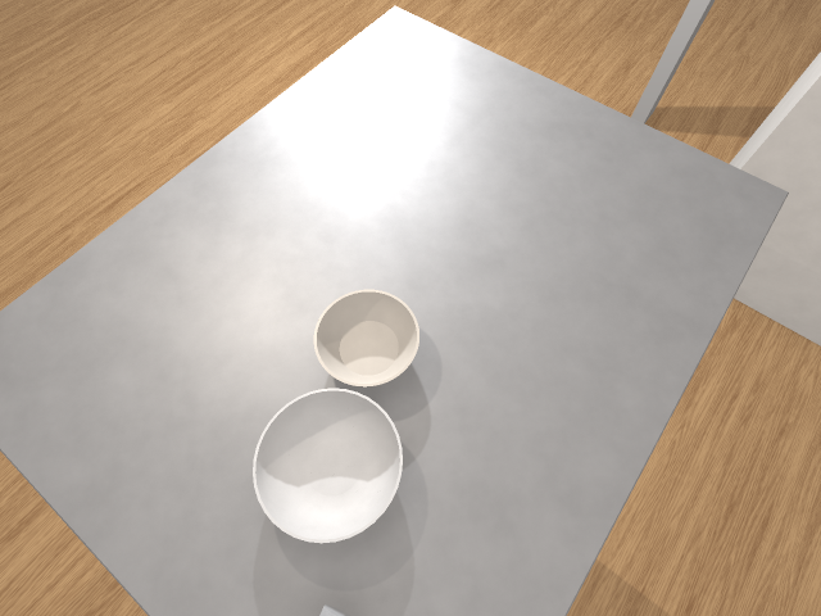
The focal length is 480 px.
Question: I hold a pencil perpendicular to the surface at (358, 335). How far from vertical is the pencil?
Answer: 0°

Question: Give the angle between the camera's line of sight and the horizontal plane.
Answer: 63°

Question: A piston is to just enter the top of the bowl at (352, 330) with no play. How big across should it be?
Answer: 12 cm

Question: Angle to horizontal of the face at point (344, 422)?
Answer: 31°

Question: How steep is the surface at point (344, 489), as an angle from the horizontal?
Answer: 1°

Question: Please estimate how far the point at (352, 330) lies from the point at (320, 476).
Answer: 18 cm

